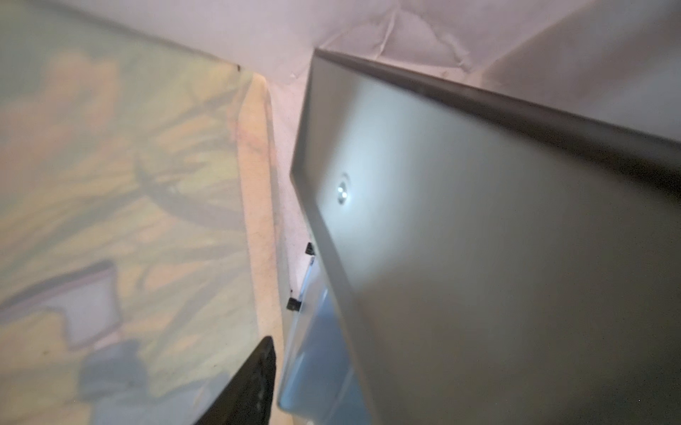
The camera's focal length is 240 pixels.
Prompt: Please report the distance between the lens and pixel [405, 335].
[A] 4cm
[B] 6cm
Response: B

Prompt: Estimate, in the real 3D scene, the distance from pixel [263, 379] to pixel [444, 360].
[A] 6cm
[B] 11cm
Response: A

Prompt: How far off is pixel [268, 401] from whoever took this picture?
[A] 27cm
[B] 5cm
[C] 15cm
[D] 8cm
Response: D

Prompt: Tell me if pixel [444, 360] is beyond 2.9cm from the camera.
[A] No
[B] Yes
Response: B

